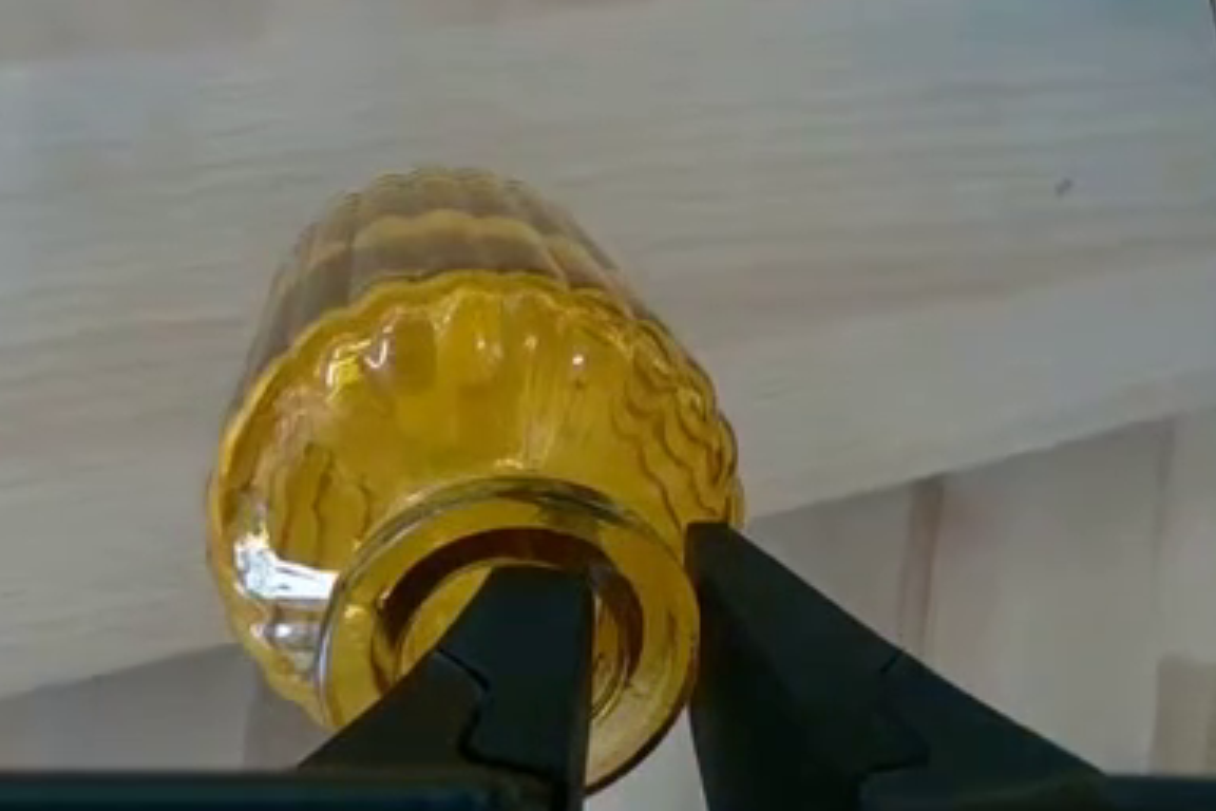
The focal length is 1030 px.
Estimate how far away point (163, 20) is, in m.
0.216
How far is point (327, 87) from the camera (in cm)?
22.4
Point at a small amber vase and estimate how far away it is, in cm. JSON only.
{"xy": [473, 426], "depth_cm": 10.1}
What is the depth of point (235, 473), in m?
0.108
